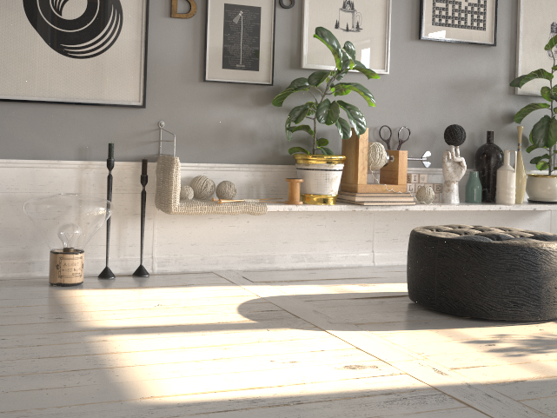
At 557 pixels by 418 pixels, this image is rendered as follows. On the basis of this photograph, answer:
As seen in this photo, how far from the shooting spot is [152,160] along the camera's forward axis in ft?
13.6

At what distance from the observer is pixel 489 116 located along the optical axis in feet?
16.4

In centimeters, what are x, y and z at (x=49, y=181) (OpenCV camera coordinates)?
(-118, -14, 393)

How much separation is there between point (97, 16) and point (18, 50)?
0.44 meters

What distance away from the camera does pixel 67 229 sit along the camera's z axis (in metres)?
3.58

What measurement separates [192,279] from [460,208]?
167cm

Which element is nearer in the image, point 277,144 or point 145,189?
point 145,189

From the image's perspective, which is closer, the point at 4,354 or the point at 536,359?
the point at 4,354

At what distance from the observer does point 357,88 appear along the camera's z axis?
13.5 feet

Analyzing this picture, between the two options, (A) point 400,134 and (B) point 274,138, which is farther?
(A) point 400,134

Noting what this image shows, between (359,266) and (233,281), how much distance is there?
98cm

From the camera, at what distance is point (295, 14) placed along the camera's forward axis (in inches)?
173

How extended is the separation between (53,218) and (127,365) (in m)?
1.27

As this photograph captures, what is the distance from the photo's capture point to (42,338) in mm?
2758

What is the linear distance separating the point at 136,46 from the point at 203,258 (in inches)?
47.9

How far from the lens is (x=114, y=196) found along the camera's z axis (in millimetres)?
4071

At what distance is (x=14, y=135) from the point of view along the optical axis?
3.83 meters

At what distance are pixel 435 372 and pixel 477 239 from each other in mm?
939

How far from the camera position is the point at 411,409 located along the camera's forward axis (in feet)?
7.19

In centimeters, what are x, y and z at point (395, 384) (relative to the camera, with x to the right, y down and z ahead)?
(35, 53, 241)

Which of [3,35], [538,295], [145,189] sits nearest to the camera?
[538,295]

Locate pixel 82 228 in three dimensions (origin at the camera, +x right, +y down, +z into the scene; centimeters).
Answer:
(-92, 9, 362)

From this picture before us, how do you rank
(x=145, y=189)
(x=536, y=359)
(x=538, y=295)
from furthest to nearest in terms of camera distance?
(x=145, y=189) → (x=538, y=295) → (x=536, y=359)
